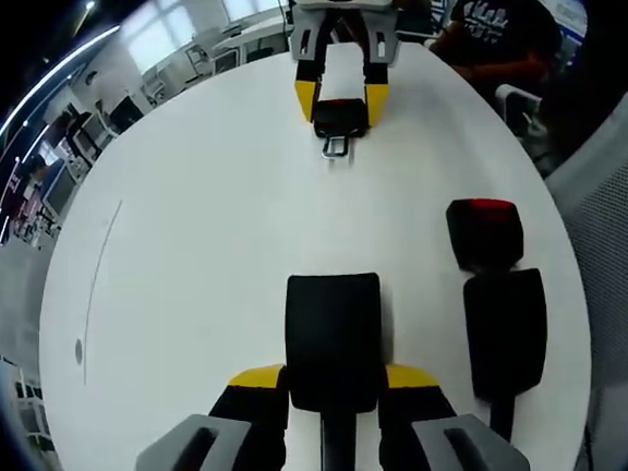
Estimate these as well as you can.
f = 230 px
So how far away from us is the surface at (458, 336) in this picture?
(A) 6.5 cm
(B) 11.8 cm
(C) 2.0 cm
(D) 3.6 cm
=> B
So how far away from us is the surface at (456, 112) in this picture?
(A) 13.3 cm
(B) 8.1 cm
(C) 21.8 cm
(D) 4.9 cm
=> C
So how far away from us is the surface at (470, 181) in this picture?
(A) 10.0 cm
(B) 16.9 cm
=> B
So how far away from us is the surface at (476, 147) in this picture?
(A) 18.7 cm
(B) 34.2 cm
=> A
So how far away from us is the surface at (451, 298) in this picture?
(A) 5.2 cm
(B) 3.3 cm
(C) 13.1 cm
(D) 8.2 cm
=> C
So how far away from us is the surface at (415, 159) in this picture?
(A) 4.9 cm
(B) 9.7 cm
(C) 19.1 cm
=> C
